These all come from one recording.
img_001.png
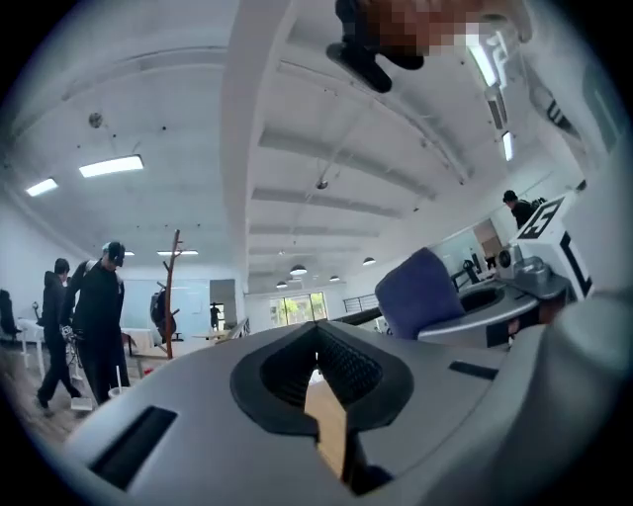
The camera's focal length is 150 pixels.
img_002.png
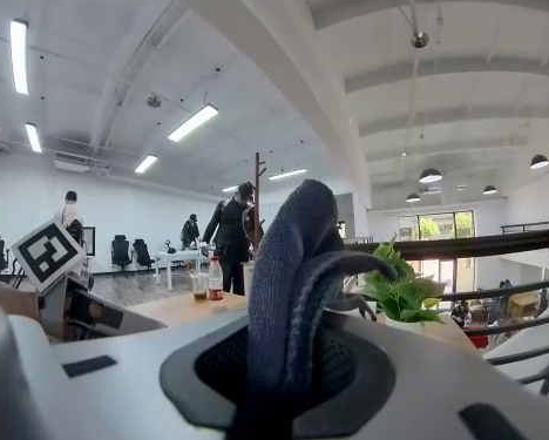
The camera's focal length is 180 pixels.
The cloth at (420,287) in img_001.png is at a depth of 0.12 m.
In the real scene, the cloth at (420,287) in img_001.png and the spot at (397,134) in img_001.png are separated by 3.40 m, point to point.
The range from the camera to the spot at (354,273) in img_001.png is 6.91 m.
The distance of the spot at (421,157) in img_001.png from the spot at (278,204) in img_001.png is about 3.72 m.
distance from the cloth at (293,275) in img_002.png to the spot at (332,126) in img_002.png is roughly 1.98 m
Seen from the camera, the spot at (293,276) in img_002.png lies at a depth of 0.08 m.
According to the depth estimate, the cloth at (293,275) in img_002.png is 0.08 m from the camera.
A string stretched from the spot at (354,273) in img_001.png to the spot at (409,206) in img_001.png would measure 3.77 m.
